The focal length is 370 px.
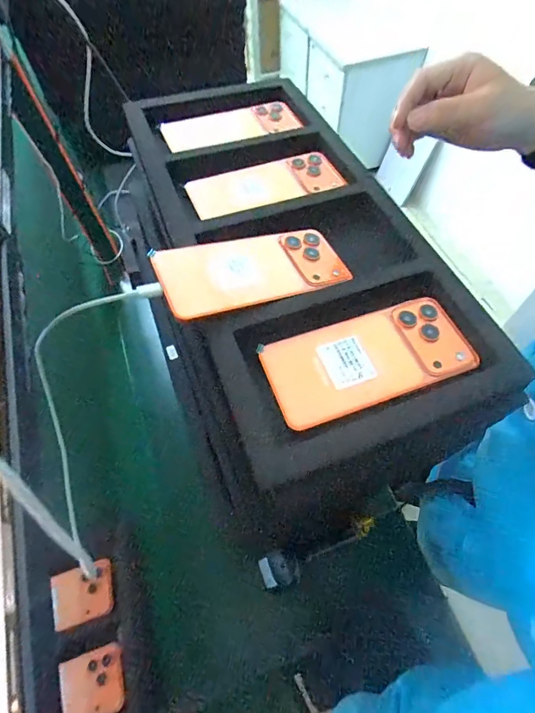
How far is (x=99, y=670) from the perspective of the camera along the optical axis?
477mm

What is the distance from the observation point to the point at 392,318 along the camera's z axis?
31.1 cm

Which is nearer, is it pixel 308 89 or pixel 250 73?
pixel 308 89

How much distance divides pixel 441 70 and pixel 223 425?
508 millimetres

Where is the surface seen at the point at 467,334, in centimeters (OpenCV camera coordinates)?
(16.7, -1.8, 30.3)

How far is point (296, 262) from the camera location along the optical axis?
1.100 ft

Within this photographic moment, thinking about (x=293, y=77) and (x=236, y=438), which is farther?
(x=293, y=77)

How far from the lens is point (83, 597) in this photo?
529mm

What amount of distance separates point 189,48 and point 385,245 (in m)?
0.998

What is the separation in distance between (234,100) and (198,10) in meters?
0.693

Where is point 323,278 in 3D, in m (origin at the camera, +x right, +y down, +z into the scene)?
(0.050, -0.069, 0.326)

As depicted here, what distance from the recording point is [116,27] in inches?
36.65

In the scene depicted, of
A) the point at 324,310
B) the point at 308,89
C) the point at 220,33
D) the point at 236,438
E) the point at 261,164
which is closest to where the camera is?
the point at 324,310

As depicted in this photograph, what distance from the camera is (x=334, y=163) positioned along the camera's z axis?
0.417m

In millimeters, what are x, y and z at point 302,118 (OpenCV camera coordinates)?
(44, -292, 463)

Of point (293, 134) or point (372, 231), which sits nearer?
point (372, 231)

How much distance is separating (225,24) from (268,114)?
0.774m

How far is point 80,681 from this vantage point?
525mm

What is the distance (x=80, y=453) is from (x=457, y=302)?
58.9 centimetres

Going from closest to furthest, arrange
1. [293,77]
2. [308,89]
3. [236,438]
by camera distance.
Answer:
[236,438] → [308,89] → [293,77]

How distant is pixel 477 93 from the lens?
32.3 centimetres

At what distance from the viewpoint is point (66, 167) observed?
2.299 feet

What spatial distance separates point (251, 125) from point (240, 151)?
6.8 centimetres
